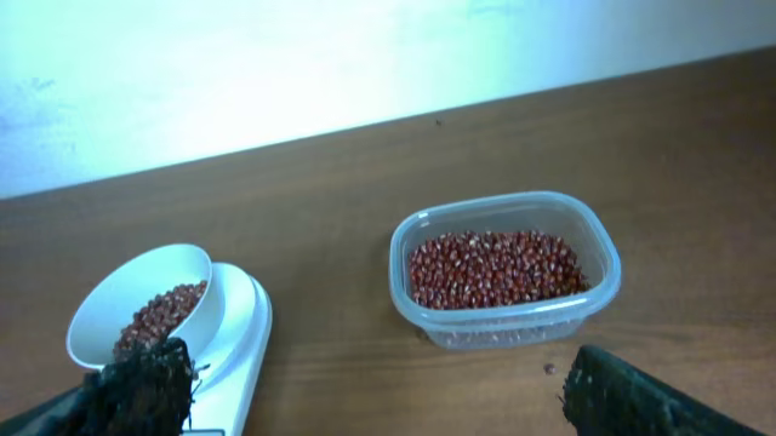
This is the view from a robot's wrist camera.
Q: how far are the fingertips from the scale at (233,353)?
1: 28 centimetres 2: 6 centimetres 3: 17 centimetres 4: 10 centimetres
1
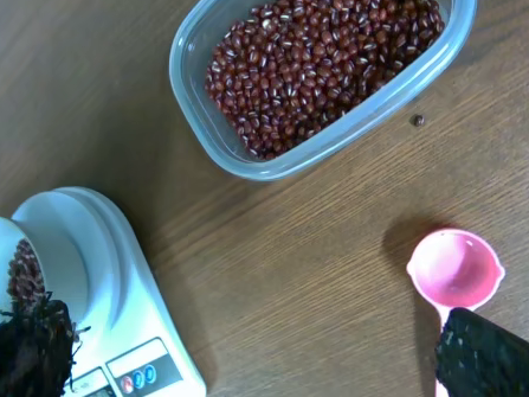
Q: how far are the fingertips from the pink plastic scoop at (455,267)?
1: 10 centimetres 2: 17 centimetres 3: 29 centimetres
2
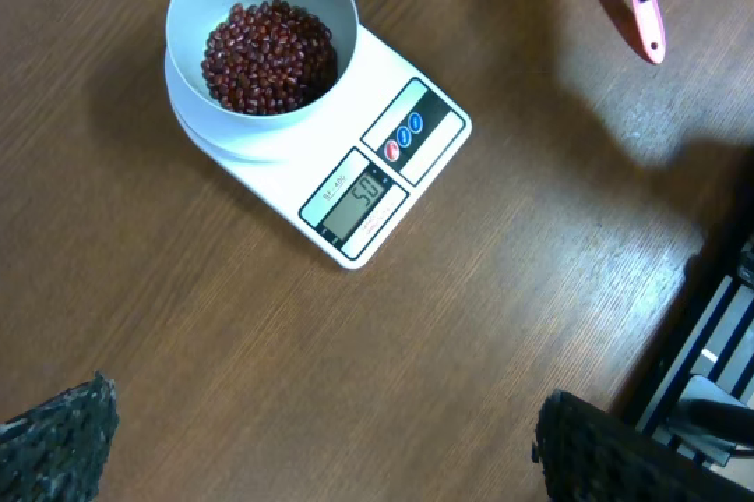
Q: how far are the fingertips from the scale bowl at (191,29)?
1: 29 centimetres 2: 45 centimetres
1
